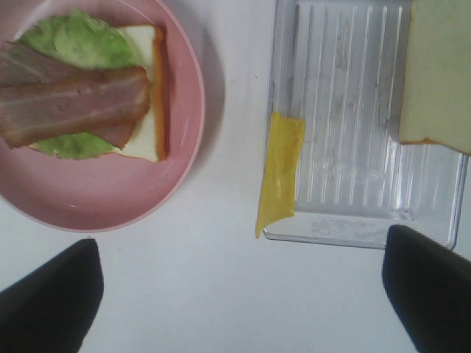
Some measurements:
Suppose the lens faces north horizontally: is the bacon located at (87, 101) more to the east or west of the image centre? west
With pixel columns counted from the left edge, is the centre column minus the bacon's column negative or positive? positive
